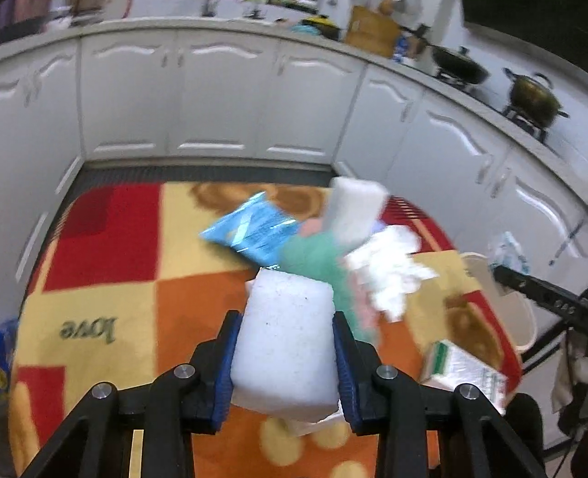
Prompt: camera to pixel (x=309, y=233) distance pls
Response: That's 26.3 centimetres.

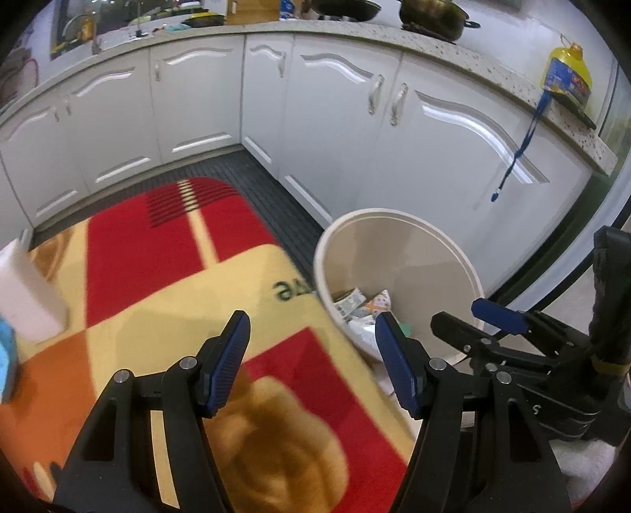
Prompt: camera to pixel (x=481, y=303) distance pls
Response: That's 17.2 centimetres.

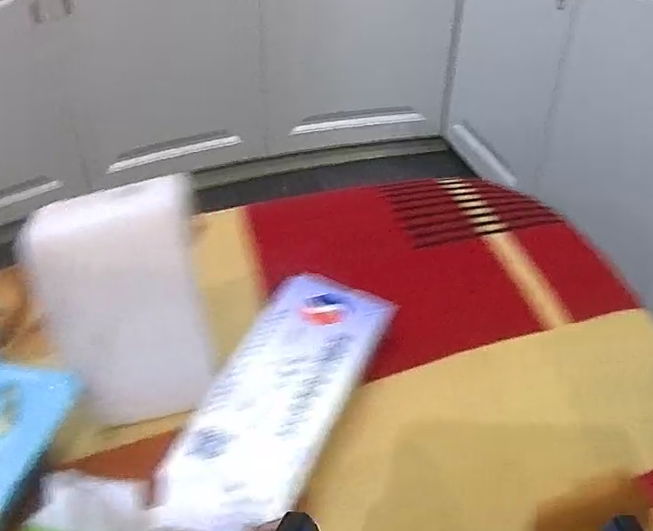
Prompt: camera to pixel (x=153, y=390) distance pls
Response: That's 20.0 centimetres.

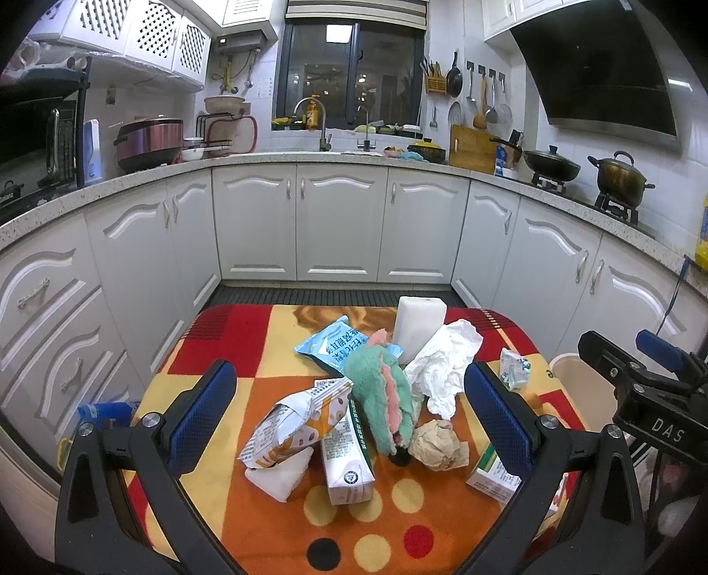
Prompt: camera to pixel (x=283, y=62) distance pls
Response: That's 141.6 centimetres.

